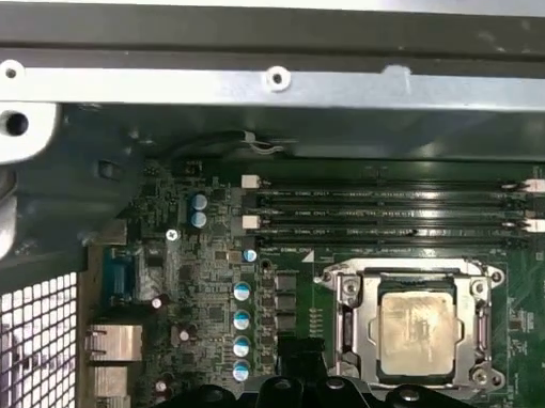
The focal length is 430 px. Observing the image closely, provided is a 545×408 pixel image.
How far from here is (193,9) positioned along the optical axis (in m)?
0.078

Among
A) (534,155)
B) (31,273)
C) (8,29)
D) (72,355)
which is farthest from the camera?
(534,155)

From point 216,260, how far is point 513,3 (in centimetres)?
24.3

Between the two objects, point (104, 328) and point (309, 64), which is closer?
point (309, 64)

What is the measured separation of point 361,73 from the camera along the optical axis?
0.080 m

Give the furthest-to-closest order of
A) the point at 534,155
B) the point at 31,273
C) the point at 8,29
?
the point at 534,155, the point at 31,273, the point at 8,29

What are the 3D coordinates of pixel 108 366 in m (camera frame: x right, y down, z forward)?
(-0.076, 0.075, 0.197)

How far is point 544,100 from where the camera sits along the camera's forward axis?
8.2cm

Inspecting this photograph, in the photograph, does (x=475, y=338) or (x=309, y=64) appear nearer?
(x=309, y=64)

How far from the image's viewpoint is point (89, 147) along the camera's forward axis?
0.127 meters

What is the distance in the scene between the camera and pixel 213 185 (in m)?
0.227

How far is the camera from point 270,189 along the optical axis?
8.85 inches

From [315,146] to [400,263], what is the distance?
0.264 ft

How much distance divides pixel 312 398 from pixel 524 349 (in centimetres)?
17.6

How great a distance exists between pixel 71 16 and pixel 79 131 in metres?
0.046

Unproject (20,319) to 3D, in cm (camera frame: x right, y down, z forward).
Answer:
(-8.5, 3.9, 14.4)

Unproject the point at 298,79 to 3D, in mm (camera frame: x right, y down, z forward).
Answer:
(5, -24, 80)

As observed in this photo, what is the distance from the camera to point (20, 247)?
115 mm

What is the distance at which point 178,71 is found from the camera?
0.079 metres

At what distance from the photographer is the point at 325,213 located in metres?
0.228

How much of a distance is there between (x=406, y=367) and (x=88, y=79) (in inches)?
8.19

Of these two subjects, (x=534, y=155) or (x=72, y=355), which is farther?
(x=534, y=155)

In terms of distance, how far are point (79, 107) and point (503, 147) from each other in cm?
18.9
